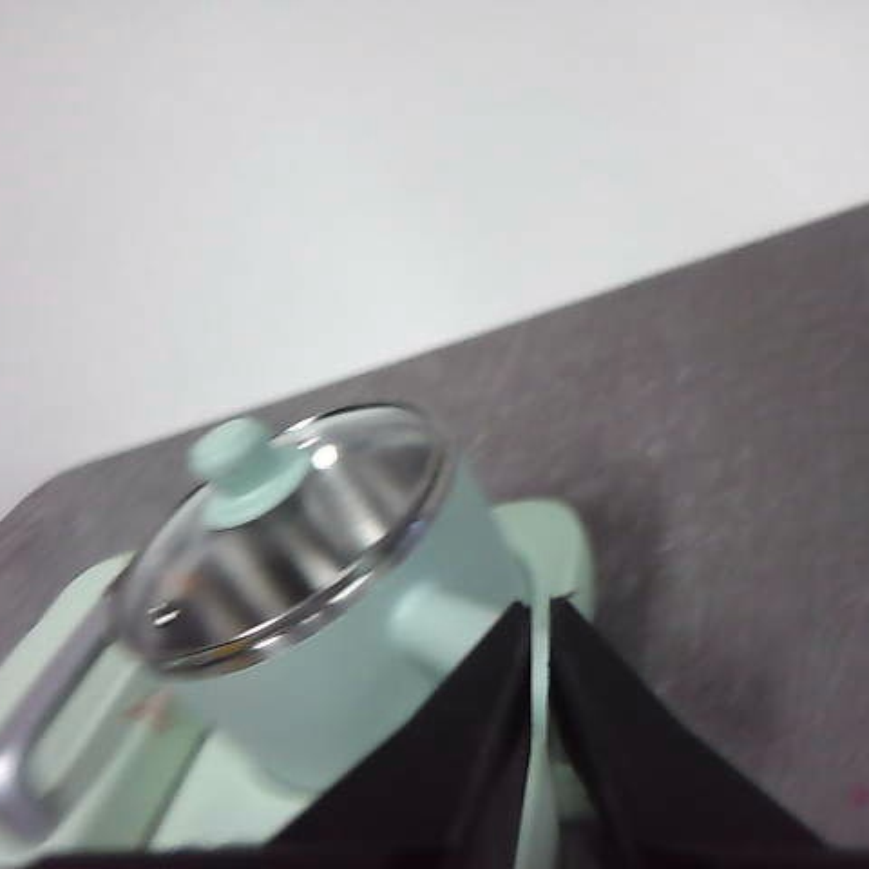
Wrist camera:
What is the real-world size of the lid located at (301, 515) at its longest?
Approx. 14.7 cm.
